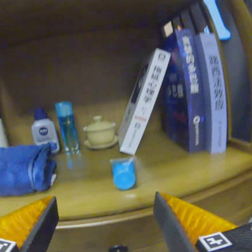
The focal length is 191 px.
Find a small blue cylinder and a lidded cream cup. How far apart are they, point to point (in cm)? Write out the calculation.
Small blue cylinder: pixel (124, 173), depth ~ 25.0 cm
Lidded cream cup: pixel (100, 132), depth ~ 43.6 cm
Gap across the image ~ 6.8 cm
Depth gap = 43.6 - 25.0 = 18.6 cm
Total distance = sqrt(gap across the image**2 + depth gap**2) = sqrt(6.8**2 + 18.6**2) = 19.8 cm
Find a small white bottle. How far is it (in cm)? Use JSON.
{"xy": [44, 130], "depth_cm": 45.7}
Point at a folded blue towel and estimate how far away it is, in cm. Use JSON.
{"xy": [3, 170], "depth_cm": 25.3}
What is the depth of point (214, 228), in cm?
7.9
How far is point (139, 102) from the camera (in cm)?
37.6
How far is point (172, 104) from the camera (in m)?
0.408
